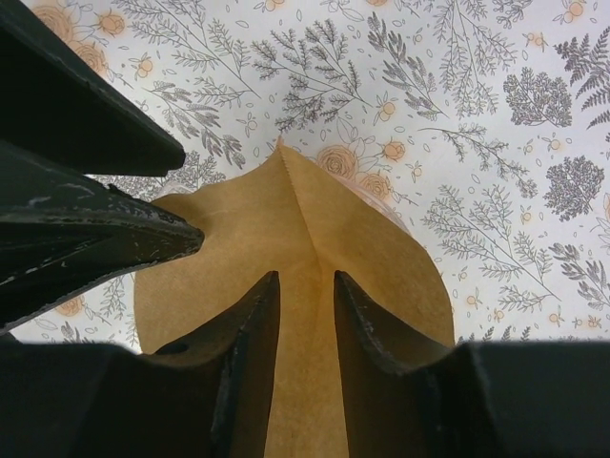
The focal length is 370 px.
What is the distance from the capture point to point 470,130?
347mm

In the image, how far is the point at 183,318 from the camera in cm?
14.0

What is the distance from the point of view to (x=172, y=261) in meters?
0.137

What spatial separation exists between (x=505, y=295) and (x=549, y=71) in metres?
0.216

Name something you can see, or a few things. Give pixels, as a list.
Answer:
- coffee filter [305,248]

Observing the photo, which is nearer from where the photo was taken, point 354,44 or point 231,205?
point 231,205

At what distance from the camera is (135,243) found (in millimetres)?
105

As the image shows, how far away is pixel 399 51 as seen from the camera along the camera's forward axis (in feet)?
1.104

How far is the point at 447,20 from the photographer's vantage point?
1.099 feet

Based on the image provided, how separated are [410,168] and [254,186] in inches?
9.87

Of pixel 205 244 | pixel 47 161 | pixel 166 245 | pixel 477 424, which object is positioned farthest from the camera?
pixel 205 244

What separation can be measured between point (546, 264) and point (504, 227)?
0.058m

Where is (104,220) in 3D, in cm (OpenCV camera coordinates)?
(-4.9, -0.3, 8.8)

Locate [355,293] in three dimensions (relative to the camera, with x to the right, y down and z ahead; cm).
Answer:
(1.4, 1.8, 11.3)

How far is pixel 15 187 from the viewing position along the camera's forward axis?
6.7 centimetres

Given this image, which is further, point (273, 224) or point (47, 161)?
point (273, 224)

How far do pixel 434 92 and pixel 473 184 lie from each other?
0.308 feet

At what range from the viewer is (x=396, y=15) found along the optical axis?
0.333 metres
